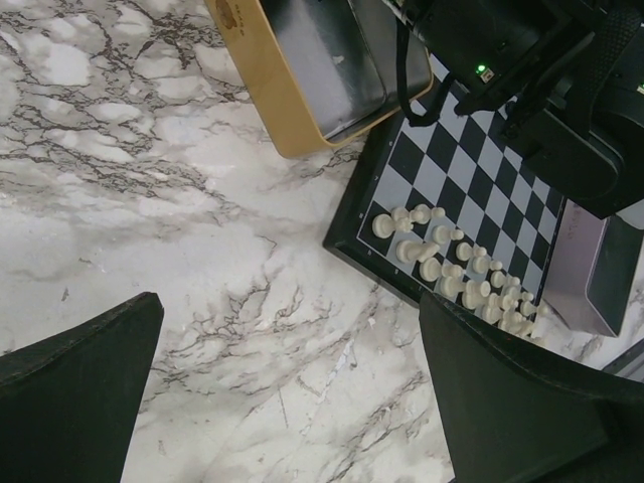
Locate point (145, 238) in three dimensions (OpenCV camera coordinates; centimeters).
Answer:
(-9.9, -0.1, 24.2)

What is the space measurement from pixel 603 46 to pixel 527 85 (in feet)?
0.118

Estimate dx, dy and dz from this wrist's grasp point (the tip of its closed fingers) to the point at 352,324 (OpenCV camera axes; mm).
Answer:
(35, 43, 186)

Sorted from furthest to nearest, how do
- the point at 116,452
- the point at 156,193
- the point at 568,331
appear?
the point at 568,331, the point at 156,193, the point at 116,452

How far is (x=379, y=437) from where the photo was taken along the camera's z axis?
353mm

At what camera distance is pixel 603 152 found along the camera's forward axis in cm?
20.1

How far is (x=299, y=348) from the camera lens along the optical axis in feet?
1.003

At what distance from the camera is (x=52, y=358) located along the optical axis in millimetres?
86

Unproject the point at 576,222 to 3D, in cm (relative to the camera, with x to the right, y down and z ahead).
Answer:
(29.6, -2.2, 51.3)

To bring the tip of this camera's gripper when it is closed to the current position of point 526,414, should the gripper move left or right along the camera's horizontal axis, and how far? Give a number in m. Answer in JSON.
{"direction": "right", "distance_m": 0.048}

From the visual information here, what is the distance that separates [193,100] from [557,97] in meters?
0.193

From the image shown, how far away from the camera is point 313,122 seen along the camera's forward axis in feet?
0.834

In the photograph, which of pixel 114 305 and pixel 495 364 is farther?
pixel 114 305

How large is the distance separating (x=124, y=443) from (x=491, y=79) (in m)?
0.214

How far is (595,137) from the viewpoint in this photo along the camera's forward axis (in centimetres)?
20.1

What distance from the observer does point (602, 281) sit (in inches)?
20.12

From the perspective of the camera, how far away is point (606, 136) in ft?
0.658

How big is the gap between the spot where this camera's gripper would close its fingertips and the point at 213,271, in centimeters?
13.1

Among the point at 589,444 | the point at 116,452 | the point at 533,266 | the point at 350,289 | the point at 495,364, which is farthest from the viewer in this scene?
the point at 533,266

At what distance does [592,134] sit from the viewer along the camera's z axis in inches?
7.87

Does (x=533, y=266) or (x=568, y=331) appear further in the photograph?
(x=568, y=331)

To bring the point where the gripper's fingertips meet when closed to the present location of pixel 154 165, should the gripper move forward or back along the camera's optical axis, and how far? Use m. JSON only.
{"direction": "forward", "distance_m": 0.096}

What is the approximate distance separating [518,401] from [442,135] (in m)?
0.320

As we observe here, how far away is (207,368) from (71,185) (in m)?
0.130

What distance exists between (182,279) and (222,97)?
11.5cm

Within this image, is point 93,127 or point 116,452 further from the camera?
point 93,127

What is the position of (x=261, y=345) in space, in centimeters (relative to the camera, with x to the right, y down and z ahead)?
(-4.1, 6.9, 28.7)
